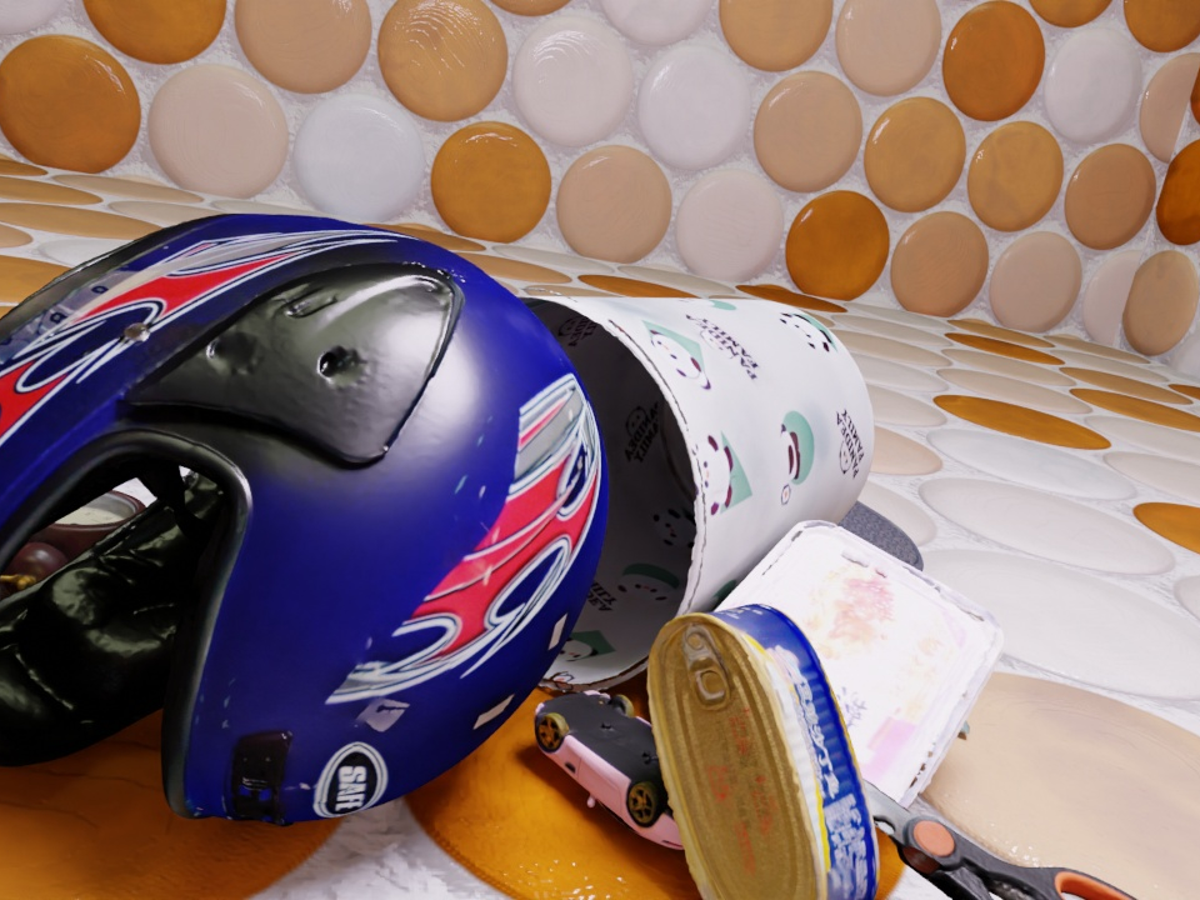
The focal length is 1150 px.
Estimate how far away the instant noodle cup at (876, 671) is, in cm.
62.2
